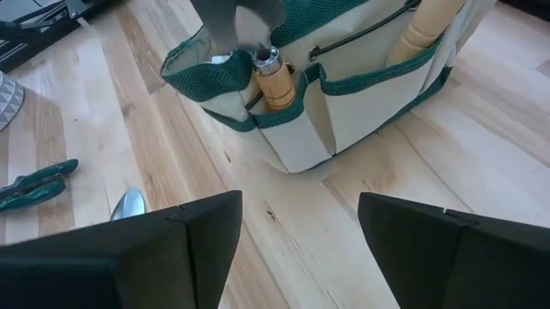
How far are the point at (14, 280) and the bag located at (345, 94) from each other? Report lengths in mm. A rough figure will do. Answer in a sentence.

Taking depth into account, the point at (14, 280) and the bag located at (345, 94) are 170 mm apart.

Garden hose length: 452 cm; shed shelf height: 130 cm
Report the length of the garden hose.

The garden hose is 452 cm long.

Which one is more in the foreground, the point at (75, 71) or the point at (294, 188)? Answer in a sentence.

In this photo, of the point at (75, 71) and the point at (294, 188), the one closer to the camera is the point at (294, 188).

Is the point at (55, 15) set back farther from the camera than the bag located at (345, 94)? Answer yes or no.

yes

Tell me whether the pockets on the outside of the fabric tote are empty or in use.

At least some of the pockets are in use, with wooden-handled tools sticking out of them.

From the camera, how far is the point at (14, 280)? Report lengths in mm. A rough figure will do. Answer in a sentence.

Relative to the camera, the point at (14, 280) sits at a depth of 38 mm.

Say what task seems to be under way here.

The gripper seems to be sorting hand tools into or out of a fabric tote.

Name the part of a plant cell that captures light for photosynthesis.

The chloroplast

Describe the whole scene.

A white and green fabric tote holding wooden-handled tools sits on a light wood surface. A green-handled tool and a shiny, rounded metal object lie to the left, near part of a pale round item at the edge. Two dark gripper fingers reach in from the bottom of the view.

